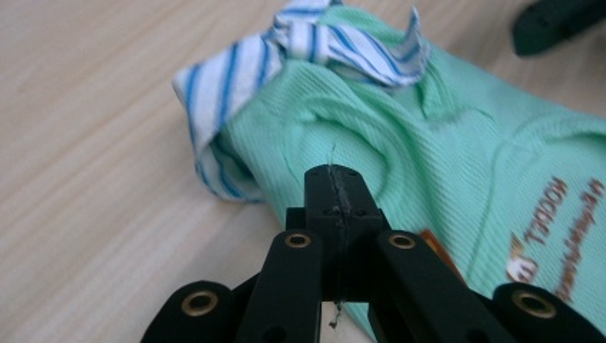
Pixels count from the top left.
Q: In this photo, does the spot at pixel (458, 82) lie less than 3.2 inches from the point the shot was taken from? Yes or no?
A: no
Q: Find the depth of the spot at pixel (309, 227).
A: That's 3.0 inches.
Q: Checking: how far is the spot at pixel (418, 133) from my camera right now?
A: 6.1 inches or so.
